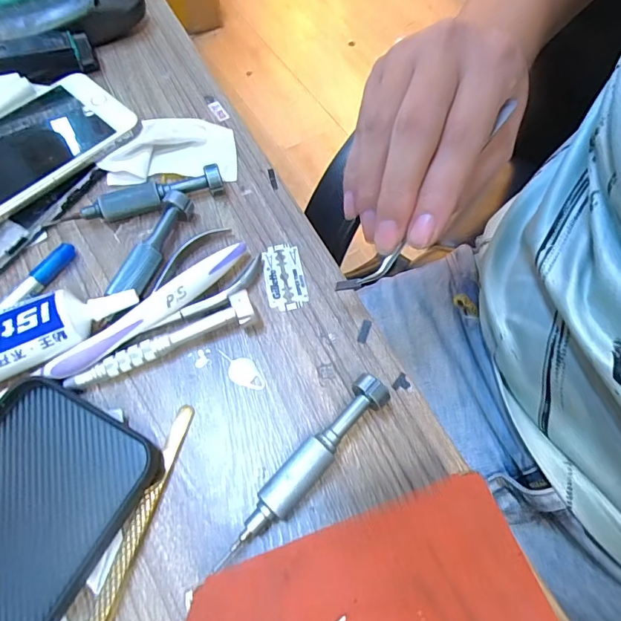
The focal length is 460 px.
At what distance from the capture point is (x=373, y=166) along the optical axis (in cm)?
22.5

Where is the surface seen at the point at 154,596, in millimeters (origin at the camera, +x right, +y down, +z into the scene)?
(-65, 119, 190)

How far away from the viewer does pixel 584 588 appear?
29.9 cm

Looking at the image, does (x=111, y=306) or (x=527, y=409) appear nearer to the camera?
(x=111, y=306)

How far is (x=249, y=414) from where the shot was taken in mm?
223

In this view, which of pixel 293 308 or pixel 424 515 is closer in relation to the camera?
pixel 424 515

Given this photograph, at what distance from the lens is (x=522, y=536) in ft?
1.055

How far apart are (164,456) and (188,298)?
3.11 inches

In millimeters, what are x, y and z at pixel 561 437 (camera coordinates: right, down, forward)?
(157, 79, 288)

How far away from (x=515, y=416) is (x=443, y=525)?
0.173m

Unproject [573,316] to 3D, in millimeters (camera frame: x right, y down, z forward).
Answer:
(148, 3, 259)

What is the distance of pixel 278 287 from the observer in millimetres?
256

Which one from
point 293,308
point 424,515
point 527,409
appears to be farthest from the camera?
point 527,409

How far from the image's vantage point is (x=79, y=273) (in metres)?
0.264

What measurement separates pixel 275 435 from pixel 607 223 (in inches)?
8.54

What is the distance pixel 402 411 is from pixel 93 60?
333mm

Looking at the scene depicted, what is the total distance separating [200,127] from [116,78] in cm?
9.6

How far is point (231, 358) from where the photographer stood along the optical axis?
0.782ft

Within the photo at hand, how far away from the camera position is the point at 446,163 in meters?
0.211

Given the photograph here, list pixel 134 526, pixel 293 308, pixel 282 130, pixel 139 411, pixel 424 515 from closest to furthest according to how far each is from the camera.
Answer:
pixel 424 515, pixel 134 526, pixel 139 411, pixel 293 308, pixel 282 130

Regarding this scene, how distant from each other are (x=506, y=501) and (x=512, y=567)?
19.8 centimetres

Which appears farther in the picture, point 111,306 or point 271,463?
point 111,306

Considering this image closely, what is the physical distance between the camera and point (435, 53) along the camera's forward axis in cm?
21.9
